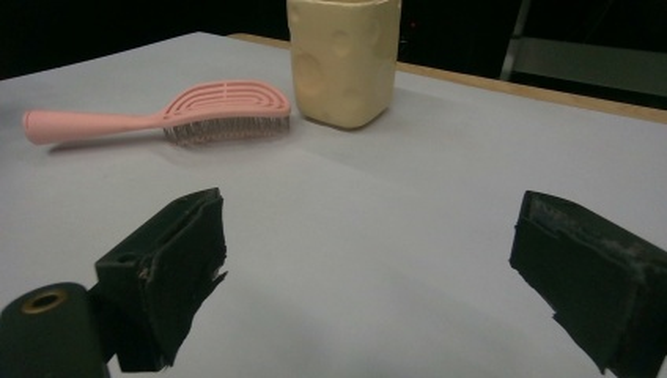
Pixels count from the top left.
Q: What's the camera depth reading for the point at 241,296? (in cm) Return JSON.
A: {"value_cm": 18.4}
Q: Estimate how far from the lens the point at 112,77 is. (in cm) Return JSON.
A: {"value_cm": 45.8}
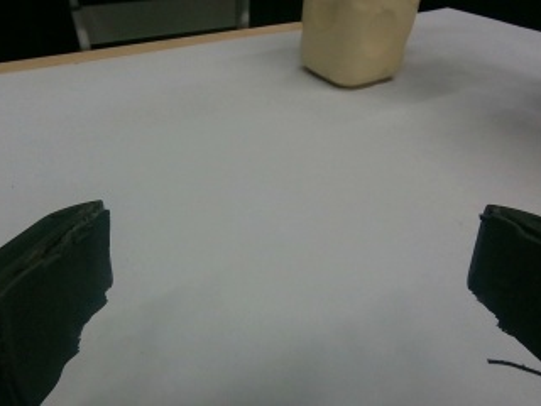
Q: What's the camera depth reading for the point at 357,80? (in cm) Return JSON.
A: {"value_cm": 34.3}
Q: Estimate how far from the lens the point at 153,208 is. (in cm) Return JSON.
A: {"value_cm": 20.8}
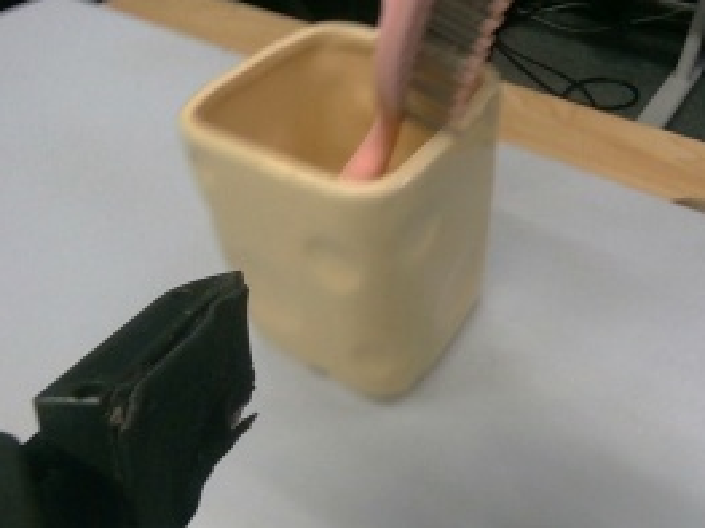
Q: What's the camera depth reading for the point at 202,79? (in cm) Return JSON.
A: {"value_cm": 42.3}
Q: Estimate how far from the lens the point at 293,226 is. (in cm) Return JSON.
A: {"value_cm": 17.2}
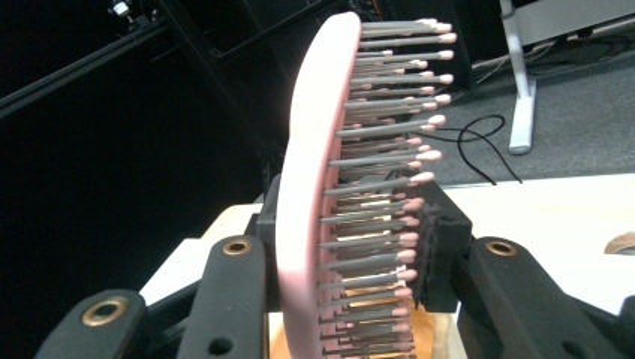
Q: What's the camera depth reading for the point at 270,109? (in cm) Return JSON.
A: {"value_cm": 137.8}
Q: Estimate how far from the lens the point at 35,36 is. (in cm) Return JSON.
A: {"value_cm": 93.6}
